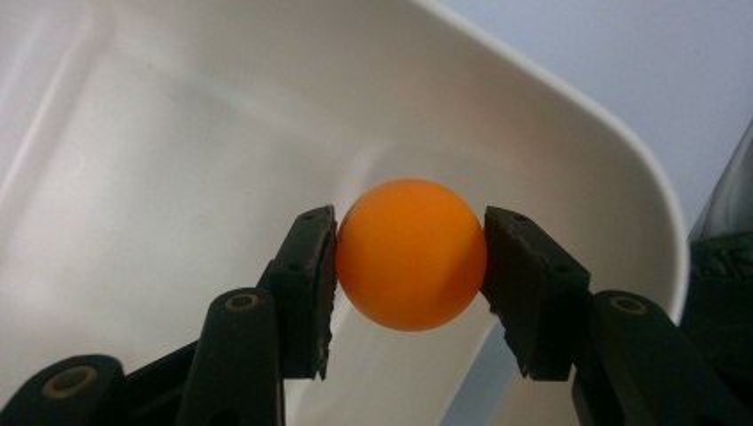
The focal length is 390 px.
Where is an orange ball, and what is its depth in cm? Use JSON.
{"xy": [411, 244], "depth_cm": 8.0}
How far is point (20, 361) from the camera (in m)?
0.206
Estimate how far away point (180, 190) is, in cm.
20.7
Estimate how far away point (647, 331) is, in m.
0.060
